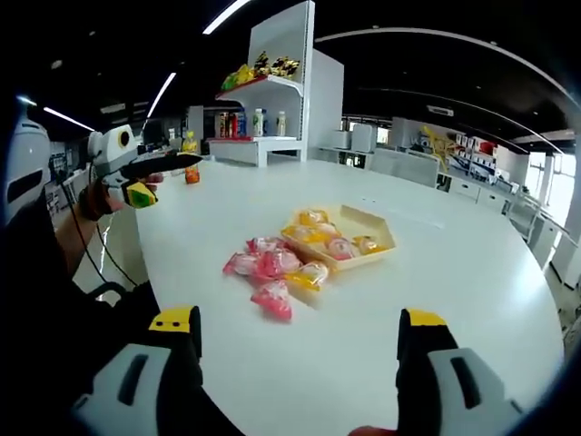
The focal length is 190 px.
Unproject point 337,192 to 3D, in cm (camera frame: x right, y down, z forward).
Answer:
(13.2, -9.2, 65.0)

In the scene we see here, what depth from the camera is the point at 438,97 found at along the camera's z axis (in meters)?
3.140

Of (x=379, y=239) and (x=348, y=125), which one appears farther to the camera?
(x=348, y=125)

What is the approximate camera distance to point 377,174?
1025 mm

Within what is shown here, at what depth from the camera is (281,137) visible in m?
1.058

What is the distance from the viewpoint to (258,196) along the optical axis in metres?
0.573

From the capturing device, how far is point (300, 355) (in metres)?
0.156

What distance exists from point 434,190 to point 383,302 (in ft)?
2.944

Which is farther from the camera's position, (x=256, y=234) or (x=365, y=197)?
(x=365, y=197)

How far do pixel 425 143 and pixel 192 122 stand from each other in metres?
7.797

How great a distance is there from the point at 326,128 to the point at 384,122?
11.584 feet

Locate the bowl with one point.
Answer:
(377, 238)

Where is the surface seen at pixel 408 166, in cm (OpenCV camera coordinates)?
(66.7, -31.6, 99.6)

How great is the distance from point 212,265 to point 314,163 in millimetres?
1038

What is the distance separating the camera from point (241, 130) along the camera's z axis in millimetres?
1169

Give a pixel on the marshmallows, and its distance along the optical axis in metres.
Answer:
(272,267), 0.249 metres

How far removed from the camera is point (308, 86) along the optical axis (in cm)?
103.4

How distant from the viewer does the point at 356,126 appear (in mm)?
2313

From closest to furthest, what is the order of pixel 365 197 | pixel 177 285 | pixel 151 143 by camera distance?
pixel 177 285, pixel 365 197, pixel 151 143
